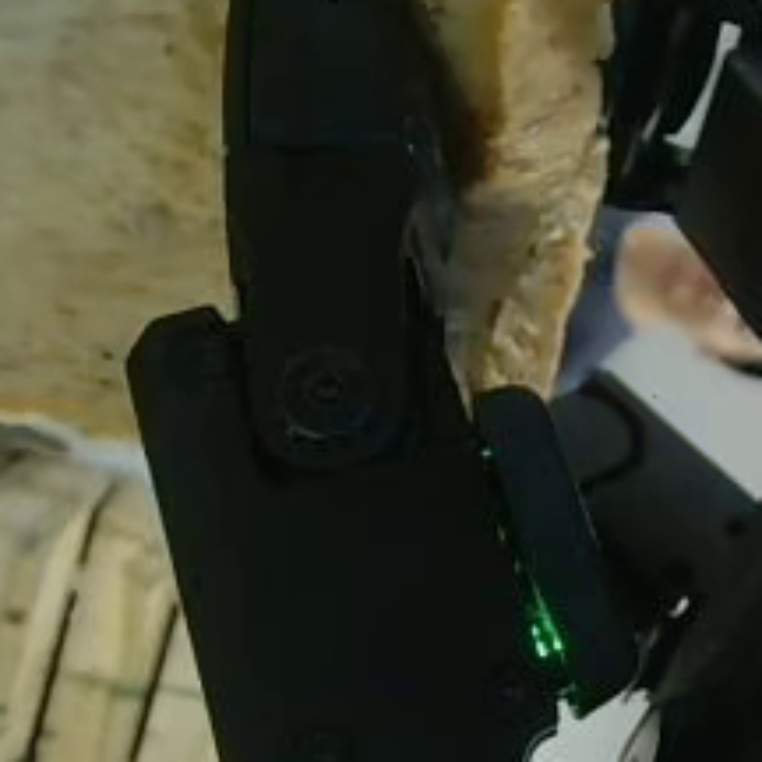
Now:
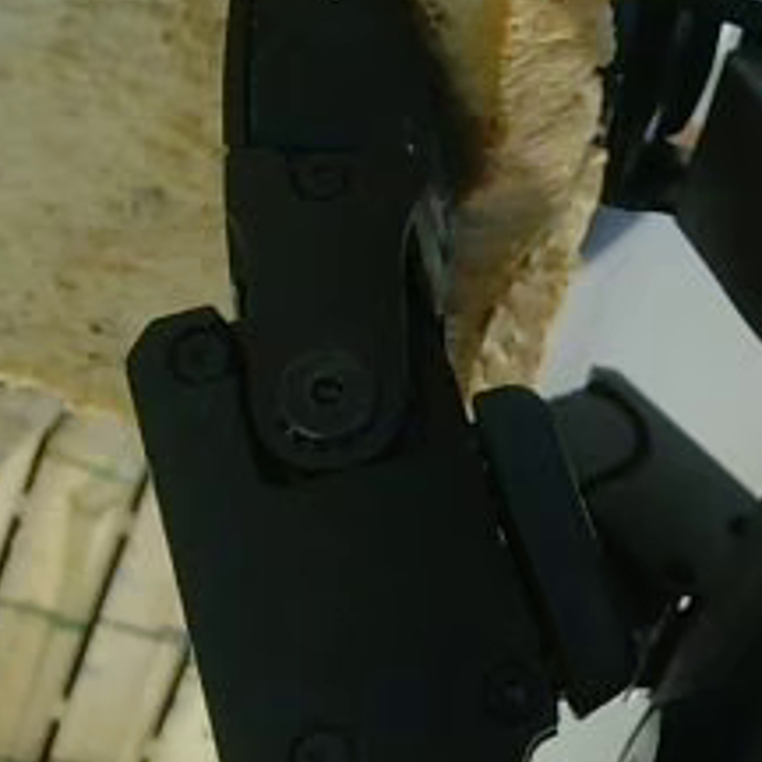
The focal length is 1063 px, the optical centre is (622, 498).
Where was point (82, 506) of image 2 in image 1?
[136, 576]
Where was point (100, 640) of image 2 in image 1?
[161, 706]
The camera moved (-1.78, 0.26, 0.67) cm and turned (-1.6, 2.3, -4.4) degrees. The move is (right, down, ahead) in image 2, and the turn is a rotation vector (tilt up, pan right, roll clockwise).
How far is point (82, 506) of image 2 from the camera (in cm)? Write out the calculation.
Match in image 1: (136, 576)
Lens distortion: small
Without the rotation = (136, 576) rotated by (1.6, -2.3, 4.4) degrees = (81, 508)
Parallax in y = 508 − 506 = 2 px, too small to triangulate
Estimated depth ≈ 315.3 cm
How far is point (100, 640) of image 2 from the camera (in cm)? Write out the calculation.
Match in image 1: (161, 706)
Lens distortion: small
Without the rotation = (161, 706) rotated by (1.6, -2.3, 4.4) degrees = (98, 641)
Parallax in x = 98 − 100 = -2 px, too small to triangulate
Estimated depth ≈ 328.0 cm
